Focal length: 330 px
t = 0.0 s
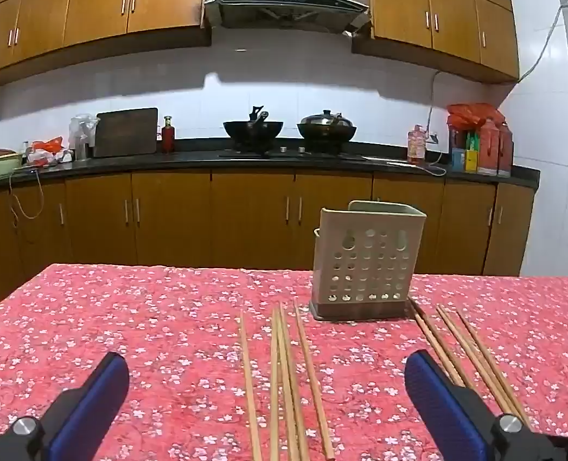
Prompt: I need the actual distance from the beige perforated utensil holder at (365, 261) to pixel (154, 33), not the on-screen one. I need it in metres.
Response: 1.740

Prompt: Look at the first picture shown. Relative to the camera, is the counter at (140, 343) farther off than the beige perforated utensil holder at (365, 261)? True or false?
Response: false

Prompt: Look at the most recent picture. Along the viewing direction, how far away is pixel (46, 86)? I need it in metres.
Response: 1.712

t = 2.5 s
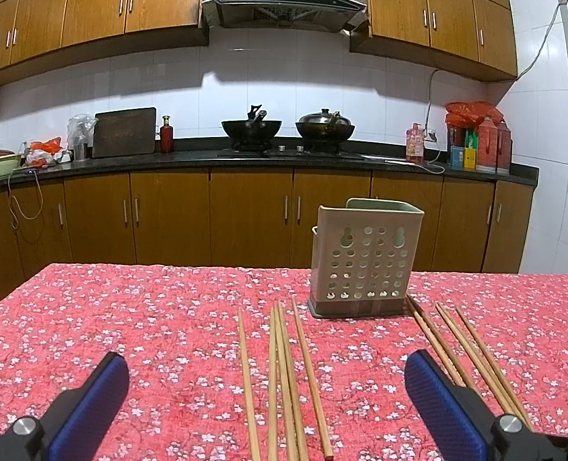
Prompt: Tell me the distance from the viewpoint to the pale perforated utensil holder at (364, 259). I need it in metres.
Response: 0.394

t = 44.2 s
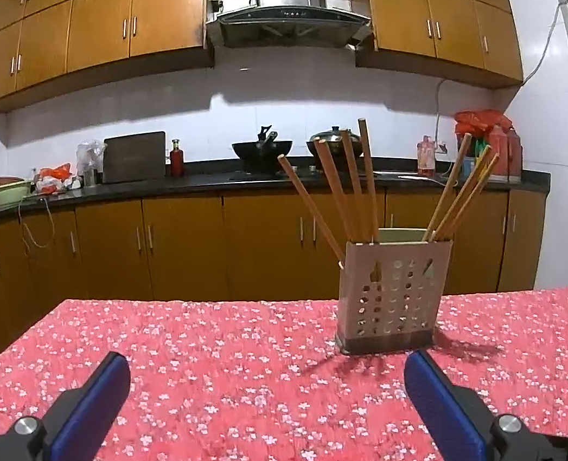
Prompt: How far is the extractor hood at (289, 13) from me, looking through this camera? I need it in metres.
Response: 1.423

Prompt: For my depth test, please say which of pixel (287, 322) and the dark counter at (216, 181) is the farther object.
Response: dark counter at (216, 181)

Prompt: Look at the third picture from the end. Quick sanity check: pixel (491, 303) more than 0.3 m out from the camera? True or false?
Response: true

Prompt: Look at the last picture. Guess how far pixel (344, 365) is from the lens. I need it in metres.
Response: 0.361

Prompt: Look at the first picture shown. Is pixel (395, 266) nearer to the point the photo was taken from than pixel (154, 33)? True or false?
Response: true

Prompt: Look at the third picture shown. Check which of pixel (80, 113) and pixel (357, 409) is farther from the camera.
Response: pixel (80, 113)

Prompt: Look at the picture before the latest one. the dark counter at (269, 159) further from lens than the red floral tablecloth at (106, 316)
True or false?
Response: true

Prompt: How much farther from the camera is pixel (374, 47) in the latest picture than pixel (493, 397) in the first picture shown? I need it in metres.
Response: 1.330

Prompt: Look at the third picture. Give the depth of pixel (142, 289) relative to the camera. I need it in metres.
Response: 1.507

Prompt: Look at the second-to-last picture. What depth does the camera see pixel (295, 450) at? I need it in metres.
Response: 0.206

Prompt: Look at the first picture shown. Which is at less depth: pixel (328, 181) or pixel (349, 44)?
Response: pixel (328, 181)

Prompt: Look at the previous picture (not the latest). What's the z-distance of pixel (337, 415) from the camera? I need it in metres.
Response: 0.246

